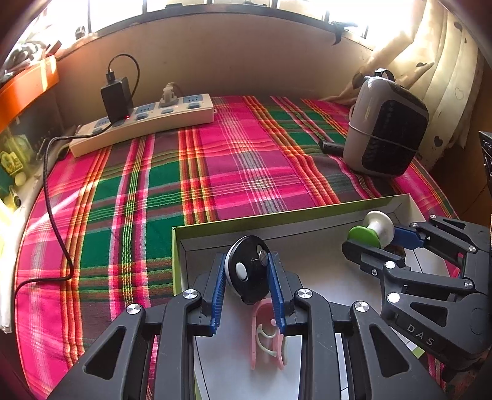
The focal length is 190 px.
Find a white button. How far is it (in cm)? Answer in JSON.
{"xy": [241, 272], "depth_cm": 10.2}
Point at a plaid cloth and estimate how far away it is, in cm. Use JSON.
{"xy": [118, 199], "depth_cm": 16.8}
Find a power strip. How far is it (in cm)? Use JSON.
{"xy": [192, 110], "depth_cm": 24.1}
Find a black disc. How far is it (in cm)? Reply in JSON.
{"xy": [251, 289], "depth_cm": 10.2}
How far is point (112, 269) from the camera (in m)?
0.12
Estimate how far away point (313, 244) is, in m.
0.15
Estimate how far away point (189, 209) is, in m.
0.17
